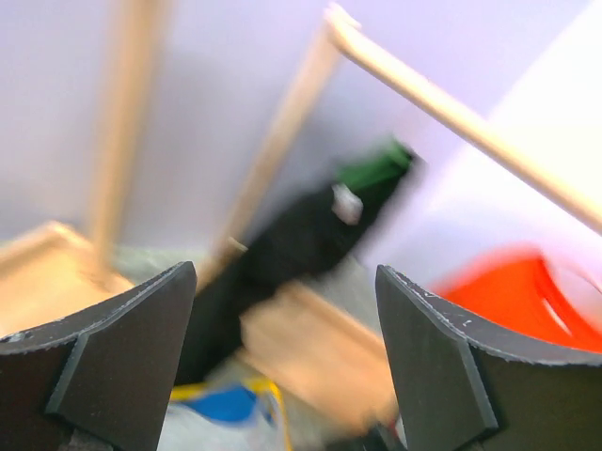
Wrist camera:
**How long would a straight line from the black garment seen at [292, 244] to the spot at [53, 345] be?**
approximately 14.9 in

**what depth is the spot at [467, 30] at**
approximately 24.0 in

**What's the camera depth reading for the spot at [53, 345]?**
approximately 2.6 in

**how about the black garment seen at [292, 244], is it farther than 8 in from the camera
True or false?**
true

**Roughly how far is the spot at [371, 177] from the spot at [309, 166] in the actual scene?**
approximately 9.4 in

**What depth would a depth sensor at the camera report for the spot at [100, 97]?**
approximately 21.4 in

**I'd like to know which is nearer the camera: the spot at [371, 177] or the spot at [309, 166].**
the spot at [371, 177]

